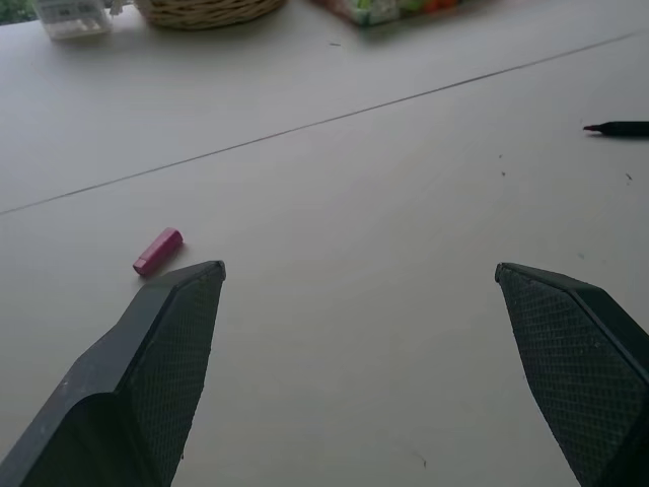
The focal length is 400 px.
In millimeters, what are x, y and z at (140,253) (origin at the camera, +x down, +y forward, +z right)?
(5, 242, -112)

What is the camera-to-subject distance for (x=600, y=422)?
6.5cm

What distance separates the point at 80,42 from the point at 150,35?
0.085 metres

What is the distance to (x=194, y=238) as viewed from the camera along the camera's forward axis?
0.814ft

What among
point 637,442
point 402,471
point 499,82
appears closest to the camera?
point 637,442

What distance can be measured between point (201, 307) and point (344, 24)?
17.75 inches

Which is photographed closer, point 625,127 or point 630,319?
point 630,319

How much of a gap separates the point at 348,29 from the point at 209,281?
1.412 ft

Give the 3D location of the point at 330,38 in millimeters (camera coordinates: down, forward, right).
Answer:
(-224, 430, 6)

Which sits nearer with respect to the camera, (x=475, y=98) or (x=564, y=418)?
(x=564, y=418)

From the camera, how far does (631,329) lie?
6.6cm

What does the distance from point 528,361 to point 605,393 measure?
0.023 meters

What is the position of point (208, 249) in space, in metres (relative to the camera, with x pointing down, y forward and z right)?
(0.003, 0.243, -0.070)

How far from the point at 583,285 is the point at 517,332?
2.1 centimetres

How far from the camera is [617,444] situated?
0.202 feet

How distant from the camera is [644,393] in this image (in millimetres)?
58

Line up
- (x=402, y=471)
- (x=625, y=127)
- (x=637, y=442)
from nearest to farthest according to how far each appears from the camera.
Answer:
(x=637, y=442)
(x=402, y=471)
(x=625, y=127)

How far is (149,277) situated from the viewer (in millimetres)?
230

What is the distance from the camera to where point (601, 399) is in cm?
6.5

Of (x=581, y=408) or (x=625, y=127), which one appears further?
(x=625, y=127)

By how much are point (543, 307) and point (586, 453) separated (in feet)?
0.090

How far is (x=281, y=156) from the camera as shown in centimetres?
29.9

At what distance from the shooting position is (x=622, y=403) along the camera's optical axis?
61mm
